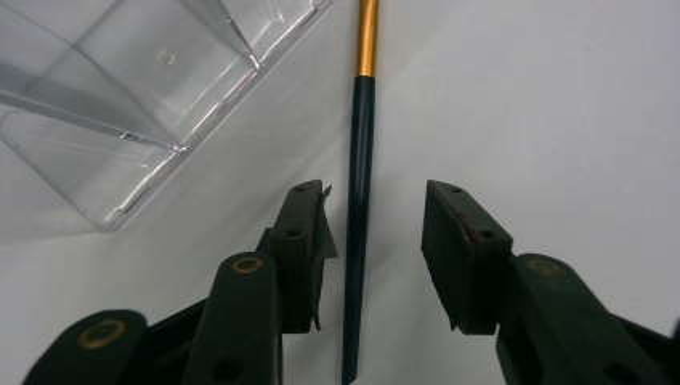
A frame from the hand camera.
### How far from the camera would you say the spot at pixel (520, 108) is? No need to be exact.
I'd say 13 cm.

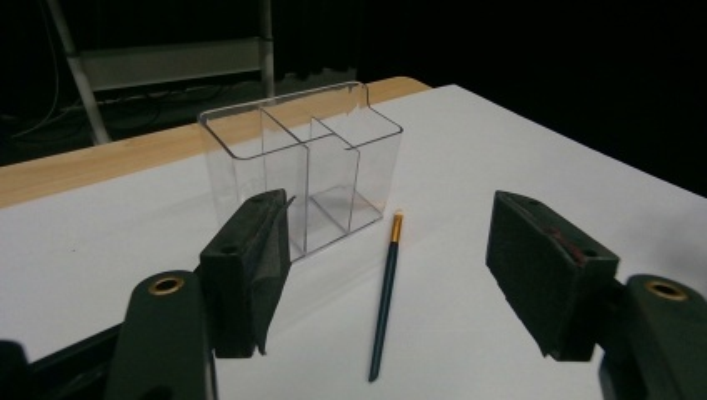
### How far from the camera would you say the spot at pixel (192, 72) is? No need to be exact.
I'd say 156 cm.

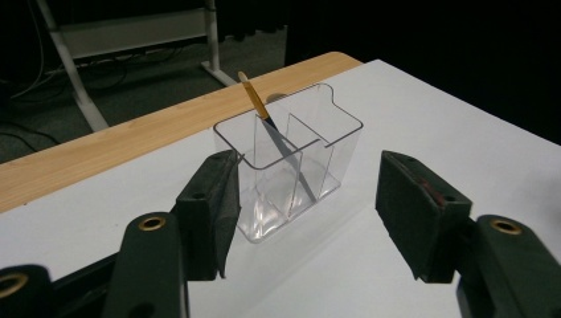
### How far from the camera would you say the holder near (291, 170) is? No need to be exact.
I'd say 22 cm.

